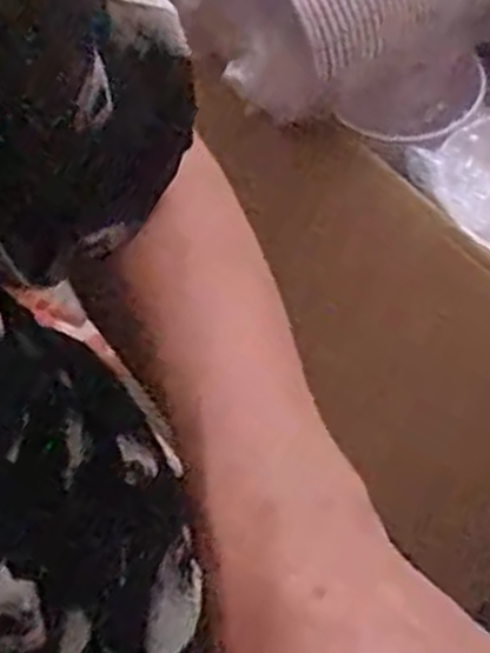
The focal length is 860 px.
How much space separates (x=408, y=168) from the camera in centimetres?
72.0

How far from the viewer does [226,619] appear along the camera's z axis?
244 mm

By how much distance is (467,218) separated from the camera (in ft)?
2.313

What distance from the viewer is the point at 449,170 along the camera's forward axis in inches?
28.44

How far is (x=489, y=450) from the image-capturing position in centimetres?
69.4

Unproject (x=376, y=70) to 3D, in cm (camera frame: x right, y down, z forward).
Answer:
(10.9, -21.4, 69.3)

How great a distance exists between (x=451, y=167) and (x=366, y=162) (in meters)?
0.075

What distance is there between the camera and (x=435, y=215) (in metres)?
0.713

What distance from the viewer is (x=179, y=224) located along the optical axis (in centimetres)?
33.8

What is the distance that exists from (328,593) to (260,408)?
70 millimetres

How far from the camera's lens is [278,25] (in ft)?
2.179

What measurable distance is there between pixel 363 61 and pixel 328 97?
4.2cm

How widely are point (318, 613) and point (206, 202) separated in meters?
0.176

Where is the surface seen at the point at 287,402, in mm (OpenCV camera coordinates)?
(15, 25, 304)

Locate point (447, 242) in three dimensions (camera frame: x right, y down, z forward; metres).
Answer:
(0.169, -0.069, 0.708)

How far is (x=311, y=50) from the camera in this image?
0.658 metres
